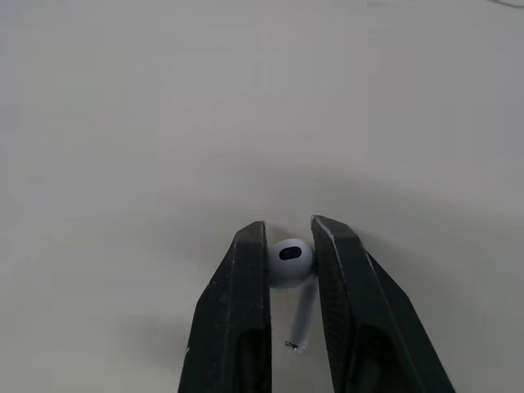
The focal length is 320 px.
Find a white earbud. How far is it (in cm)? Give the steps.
Location: (291, 257)
Endpoints: (288, 239), (301, 351)
Apparent size = √((301 − 288)² + (351 − 239)²) = 113 px
Real size ≈ 3.5 cm
Distance = focal length × real size ÷ apparent size = 320 × 3.5 ÷ 113 = 9.9 cm
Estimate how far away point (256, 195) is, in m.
0.114
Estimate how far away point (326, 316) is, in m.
0.077
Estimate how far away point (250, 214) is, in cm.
11.2
